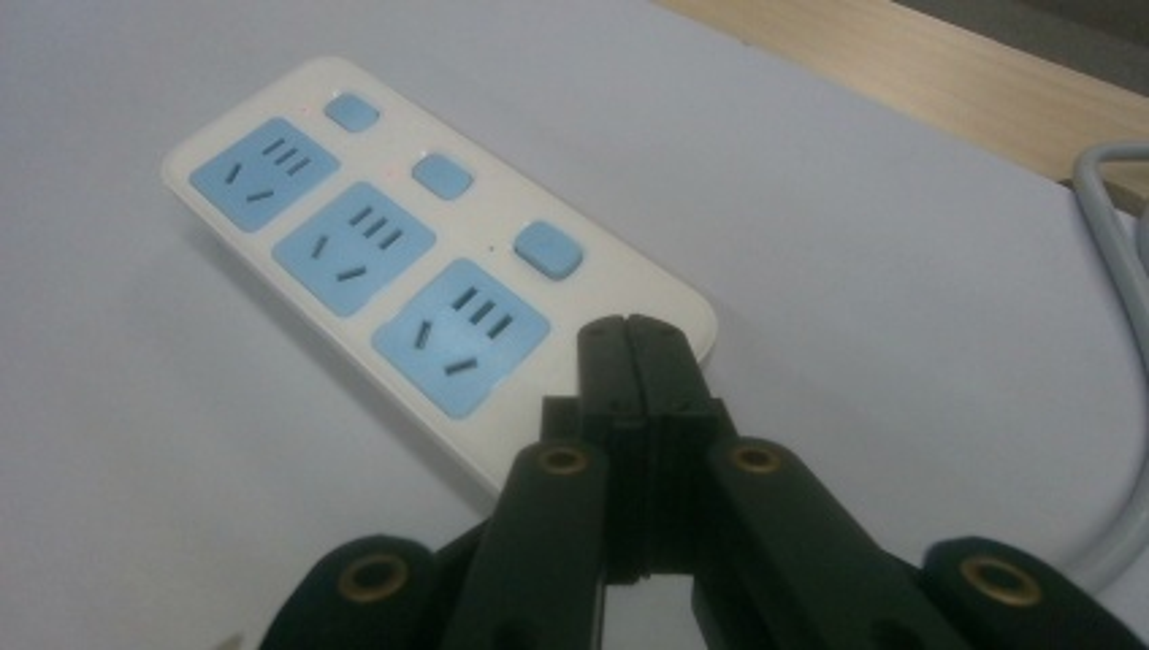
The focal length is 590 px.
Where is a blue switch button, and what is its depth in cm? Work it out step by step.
Pixel: (548, 250)
Edges: (521, 231), (575, 267)
Apparent size = sqrt((575 - 521)^2 + (267 - 231)^2) = 65 px
Actual size: about 1.8 cm
Distance from the camera = focal length * actual size / apparent size = 590 * 1.8 / 65 = 16.3 cm
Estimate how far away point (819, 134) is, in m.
0.22
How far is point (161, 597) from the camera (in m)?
0.15
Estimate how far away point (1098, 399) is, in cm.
17.0
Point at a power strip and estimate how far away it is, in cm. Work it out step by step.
Pixel: (448, 272)
Edges: (346, 354), (512, 171)
Apparent size = sqrt((512 - 346)^2 + (354 - 171)^2) = 247 px
Actual size: about 7.0 cm
Distance from the camera = focal length * actual size / apparent size = 590 * 7.0 / 247 = 16.7 cm
